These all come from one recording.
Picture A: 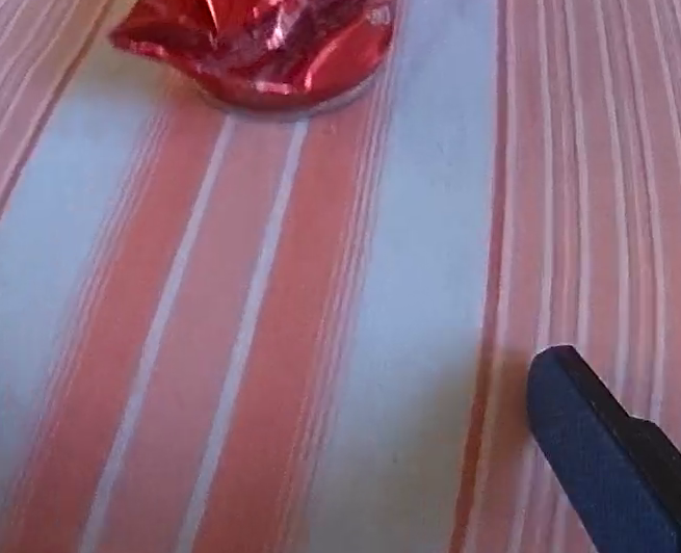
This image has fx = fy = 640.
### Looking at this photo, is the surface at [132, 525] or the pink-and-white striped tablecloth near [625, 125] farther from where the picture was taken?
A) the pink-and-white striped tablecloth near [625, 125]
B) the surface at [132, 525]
A

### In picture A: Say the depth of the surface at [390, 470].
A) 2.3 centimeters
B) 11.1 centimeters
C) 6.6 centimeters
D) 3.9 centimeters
B

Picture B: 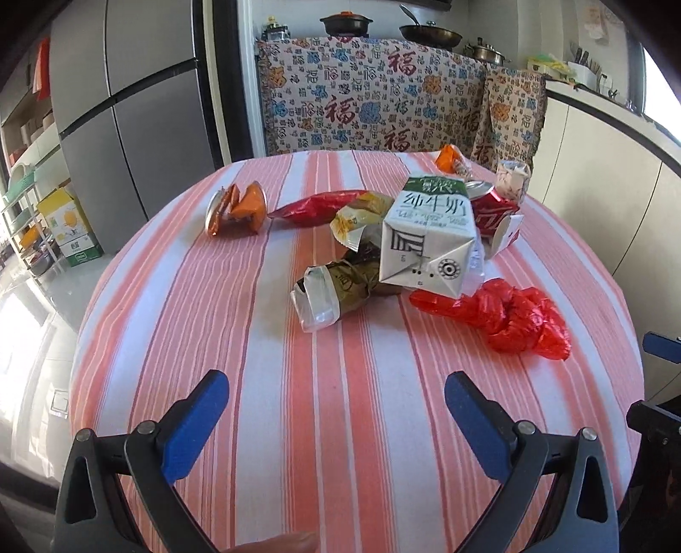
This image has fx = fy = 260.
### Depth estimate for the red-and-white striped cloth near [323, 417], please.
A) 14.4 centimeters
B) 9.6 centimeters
A

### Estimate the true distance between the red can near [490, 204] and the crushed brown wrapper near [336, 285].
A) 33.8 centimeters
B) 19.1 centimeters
B

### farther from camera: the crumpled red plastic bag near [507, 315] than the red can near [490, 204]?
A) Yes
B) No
B

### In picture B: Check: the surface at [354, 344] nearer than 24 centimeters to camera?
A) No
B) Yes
B

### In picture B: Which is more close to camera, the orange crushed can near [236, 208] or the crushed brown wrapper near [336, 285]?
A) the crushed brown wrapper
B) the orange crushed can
A

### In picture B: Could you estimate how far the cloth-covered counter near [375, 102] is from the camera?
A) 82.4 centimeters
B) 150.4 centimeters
A

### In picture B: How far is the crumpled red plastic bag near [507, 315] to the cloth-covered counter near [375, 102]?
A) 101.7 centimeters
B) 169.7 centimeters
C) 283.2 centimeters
A

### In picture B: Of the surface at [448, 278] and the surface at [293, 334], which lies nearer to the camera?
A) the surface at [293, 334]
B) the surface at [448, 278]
B

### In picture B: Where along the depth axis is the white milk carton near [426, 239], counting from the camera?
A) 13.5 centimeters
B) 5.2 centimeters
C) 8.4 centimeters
A

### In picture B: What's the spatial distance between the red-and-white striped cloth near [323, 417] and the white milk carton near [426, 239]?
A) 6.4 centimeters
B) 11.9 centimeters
B

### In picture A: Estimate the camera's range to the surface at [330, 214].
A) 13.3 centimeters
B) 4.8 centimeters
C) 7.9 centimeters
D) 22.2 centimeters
A

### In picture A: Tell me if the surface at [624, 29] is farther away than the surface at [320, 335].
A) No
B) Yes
B

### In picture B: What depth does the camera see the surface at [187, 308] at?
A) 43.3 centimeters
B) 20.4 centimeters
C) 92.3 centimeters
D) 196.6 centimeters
B

